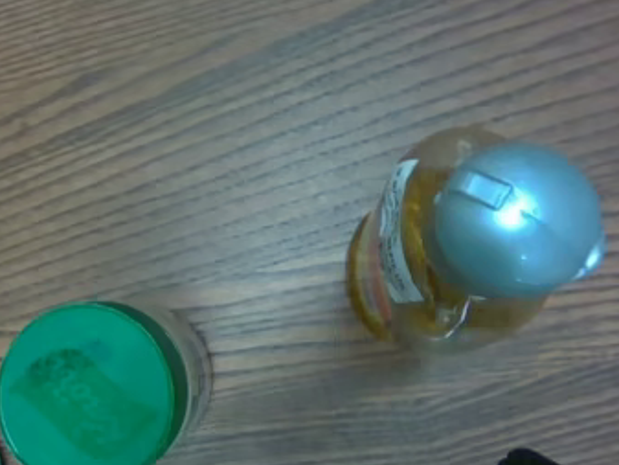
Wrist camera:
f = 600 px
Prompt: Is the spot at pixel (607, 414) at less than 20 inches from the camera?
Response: yep

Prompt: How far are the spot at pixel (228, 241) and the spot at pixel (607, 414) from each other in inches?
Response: Around 7.1 inches.

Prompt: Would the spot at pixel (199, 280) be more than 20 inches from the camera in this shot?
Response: nope

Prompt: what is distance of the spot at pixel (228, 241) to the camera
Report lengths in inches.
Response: That's 11.2 inches.

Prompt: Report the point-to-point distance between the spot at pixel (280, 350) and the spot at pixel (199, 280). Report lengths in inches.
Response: Just about 2.0 inches.

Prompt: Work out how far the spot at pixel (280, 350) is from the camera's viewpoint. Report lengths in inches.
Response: About 10.9 inches.

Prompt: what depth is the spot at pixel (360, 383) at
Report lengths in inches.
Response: The spot at pixel (360, 383) sits about 10.9 inches away.

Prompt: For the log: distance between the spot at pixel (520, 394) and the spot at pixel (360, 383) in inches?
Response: Straight line: 2.7 inches.

